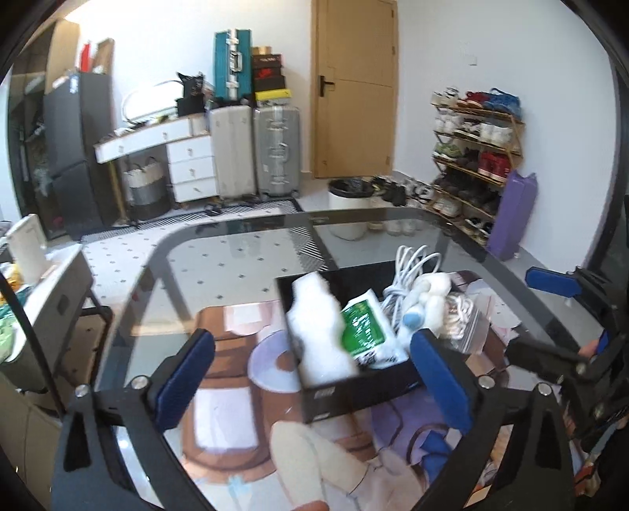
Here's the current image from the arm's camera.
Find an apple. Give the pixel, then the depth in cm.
I don't see an apple.

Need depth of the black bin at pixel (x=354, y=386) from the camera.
The depth at the black bin at pixel (x=354, y=386) is 14.7 centimetres.

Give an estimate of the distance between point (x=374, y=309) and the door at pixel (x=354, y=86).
Straight-line distance, point (x=374, y=309) to the door at pixel (x=354, y=86): 244.3 centimetres.

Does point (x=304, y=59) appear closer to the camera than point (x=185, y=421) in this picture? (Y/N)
N

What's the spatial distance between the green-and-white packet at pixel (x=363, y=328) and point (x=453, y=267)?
The distance of the green-and-white packet at pixel (x=363, y=328) from point (x=453, y=267) is about 30.5 centimetres.

